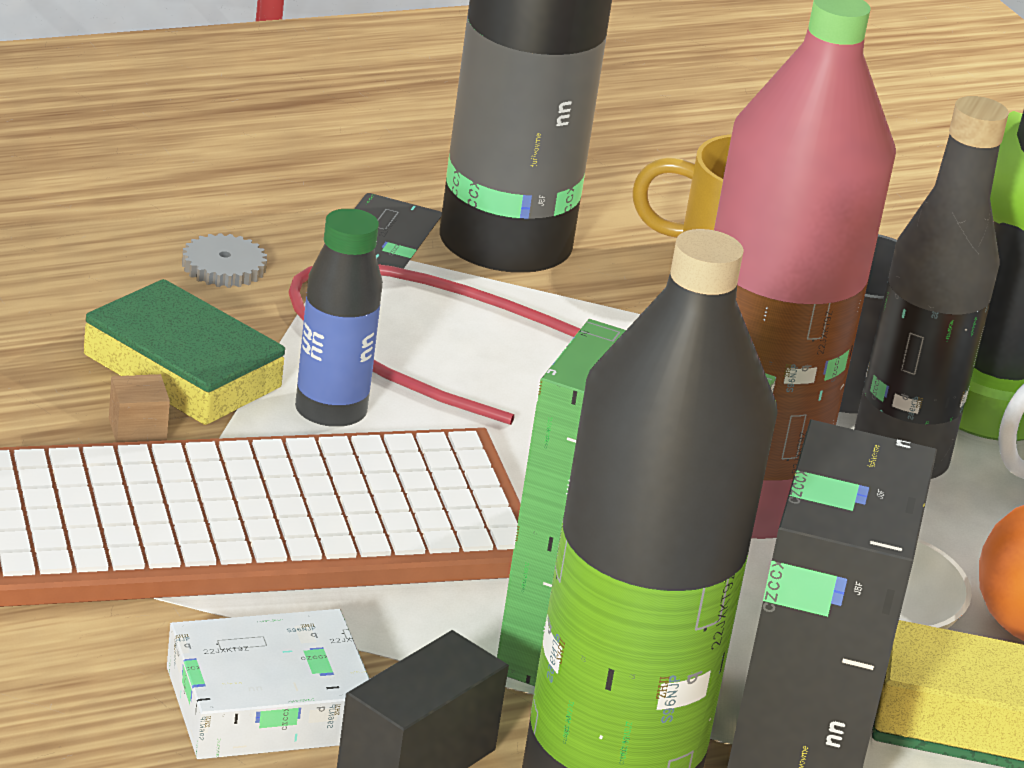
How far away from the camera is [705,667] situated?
1.371 metres

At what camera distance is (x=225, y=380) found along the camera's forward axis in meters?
1.673

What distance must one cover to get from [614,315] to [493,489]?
0.814ft

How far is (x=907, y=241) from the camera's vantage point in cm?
166.6

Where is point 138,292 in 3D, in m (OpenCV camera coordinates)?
(-0.222, -0.054, 1.739)

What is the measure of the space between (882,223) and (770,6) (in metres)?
0.341

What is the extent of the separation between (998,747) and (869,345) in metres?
0.327

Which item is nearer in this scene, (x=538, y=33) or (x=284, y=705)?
(x=284, y=705)

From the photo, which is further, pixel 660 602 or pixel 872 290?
pixel 872 290

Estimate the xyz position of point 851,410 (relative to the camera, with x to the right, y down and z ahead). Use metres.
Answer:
(0.206, 0.016, 1.780)

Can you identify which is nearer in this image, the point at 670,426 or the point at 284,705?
the point at 670,426

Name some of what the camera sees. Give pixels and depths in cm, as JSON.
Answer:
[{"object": "sponge", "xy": [185, 349], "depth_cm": 169.2}]

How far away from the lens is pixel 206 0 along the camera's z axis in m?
4.151

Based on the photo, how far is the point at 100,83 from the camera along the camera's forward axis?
6.646 feet

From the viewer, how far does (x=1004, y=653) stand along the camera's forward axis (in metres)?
1.523

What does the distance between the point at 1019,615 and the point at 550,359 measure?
0.361 meters

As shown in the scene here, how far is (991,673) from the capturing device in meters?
1.507

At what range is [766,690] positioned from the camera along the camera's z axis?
4.666ft
